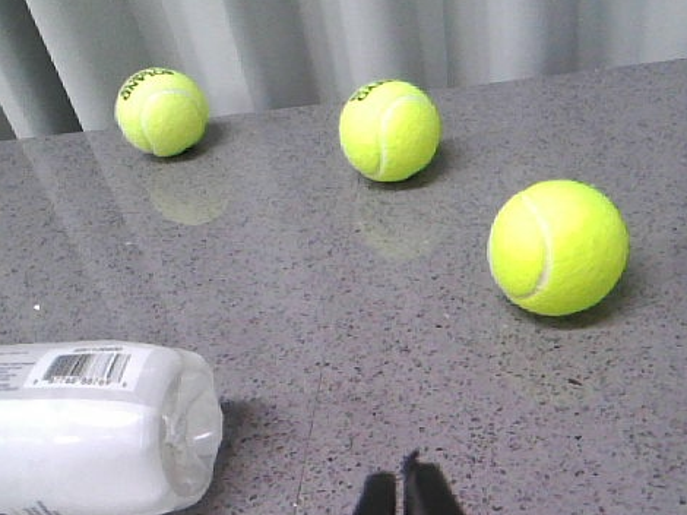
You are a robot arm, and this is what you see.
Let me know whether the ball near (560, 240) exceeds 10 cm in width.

Nope

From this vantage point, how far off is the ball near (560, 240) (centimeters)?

It's 33.2 cm away.

